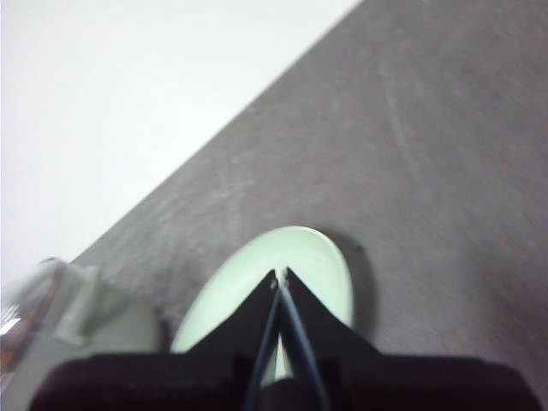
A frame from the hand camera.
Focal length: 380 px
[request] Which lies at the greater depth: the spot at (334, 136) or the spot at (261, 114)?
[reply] The spot at (261, 114).
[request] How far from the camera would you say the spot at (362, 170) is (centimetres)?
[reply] 37.4 cm.
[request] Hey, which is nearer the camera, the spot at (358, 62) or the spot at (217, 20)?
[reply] The spot at (358, 62).
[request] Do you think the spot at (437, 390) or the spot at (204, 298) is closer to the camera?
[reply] The spot at (437, 390).
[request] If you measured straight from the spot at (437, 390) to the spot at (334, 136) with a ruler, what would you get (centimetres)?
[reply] 41.8 cm.
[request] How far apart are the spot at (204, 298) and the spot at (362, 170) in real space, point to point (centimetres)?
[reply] 20.2 cm.
